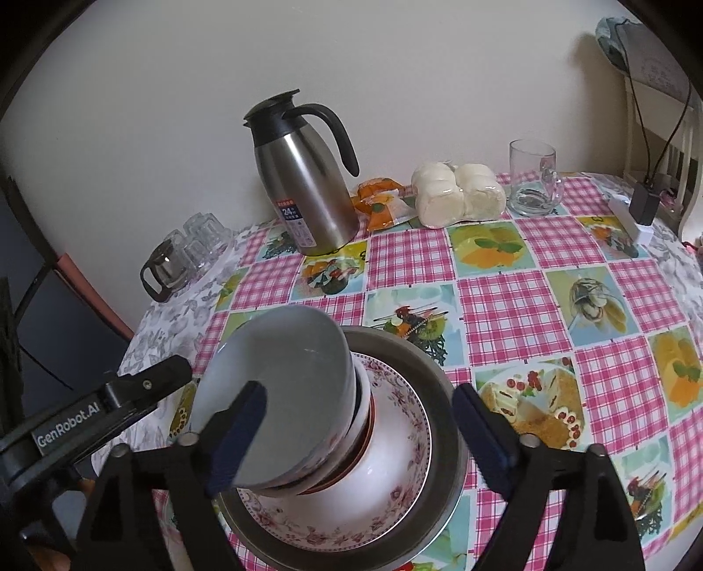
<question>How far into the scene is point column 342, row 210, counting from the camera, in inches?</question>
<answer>It's roughly 16.7 inches from the lens.</answer>
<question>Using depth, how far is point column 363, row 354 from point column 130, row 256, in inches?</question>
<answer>They're about 42.3 inches apart.</answer>
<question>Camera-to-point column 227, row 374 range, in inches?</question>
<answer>Depth: 6.6 inches.</answer>
